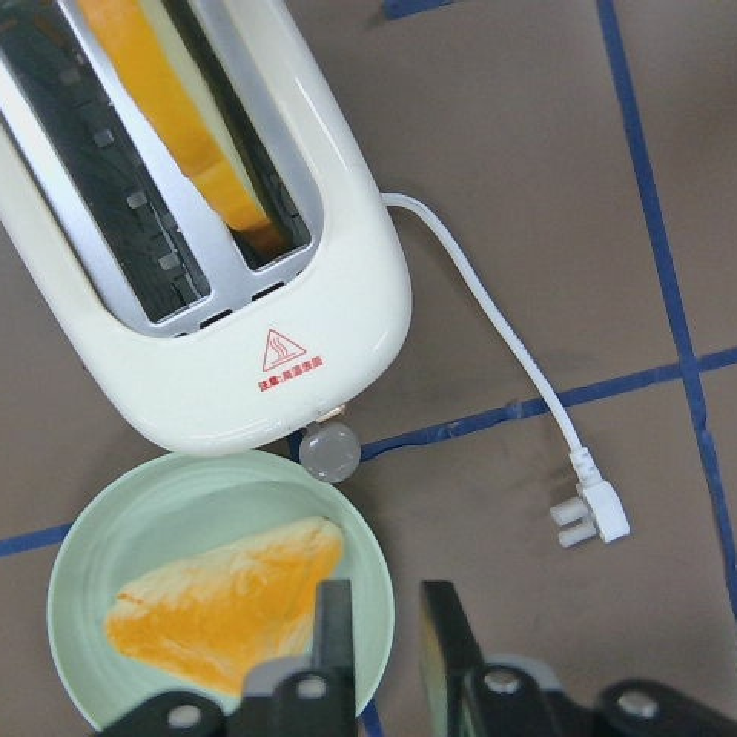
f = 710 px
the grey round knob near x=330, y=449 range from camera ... 286 millimetres
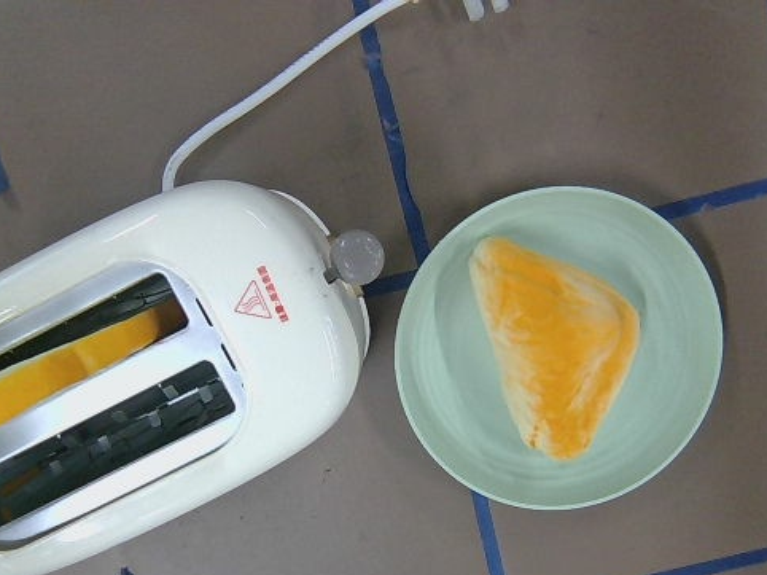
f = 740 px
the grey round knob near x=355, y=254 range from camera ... 327 millimetres
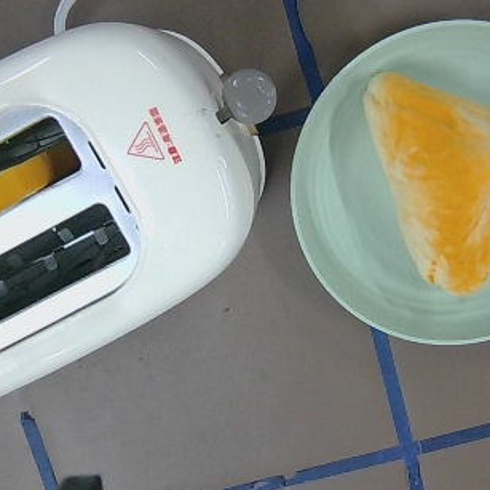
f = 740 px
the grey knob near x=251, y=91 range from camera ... 326 millimetres
